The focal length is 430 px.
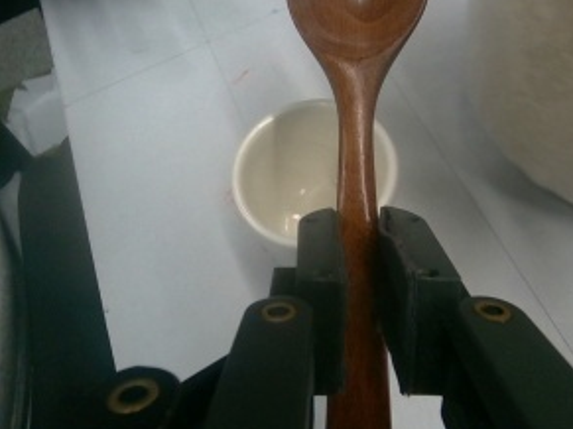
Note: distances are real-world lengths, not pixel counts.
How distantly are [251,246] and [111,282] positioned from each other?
0.261ft

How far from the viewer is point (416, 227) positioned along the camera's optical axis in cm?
8.7

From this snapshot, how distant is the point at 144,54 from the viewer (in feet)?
0.99

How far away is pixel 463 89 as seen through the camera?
0.785ft

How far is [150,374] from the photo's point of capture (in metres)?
0.06

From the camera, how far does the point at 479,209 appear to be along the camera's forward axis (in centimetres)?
21.1

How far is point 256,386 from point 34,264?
1.074ft

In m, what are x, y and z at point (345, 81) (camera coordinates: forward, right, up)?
(0.102, 0.014, 0.032)

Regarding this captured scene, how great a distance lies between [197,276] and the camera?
0.758 ft

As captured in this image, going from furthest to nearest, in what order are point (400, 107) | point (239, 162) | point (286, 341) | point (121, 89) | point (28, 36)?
point (28, 36) > point (121, 89) > point (400, 107) > point (239, 162) > point (286, 341)

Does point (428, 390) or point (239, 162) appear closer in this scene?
point (428, 390)

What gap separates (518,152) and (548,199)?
4.1 centimetres

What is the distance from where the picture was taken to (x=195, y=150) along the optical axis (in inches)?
10.33

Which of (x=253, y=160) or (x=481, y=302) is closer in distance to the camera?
(x=481, y=302)

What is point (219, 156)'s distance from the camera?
257mm

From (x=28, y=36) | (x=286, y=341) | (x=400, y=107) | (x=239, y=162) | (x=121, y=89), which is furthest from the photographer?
(x=28, y=36)

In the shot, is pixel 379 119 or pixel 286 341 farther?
pixel 379 119

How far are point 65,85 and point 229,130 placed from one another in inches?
5.06

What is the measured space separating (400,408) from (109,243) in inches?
7.03

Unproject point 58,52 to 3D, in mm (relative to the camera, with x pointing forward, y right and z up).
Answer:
(318, -161, 116)

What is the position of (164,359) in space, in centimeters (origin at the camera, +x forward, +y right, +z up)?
(21.8, -6.0, -7.2)

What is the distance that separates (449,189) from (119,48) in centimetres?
24.4

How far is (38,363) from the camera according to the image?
0.30 meters
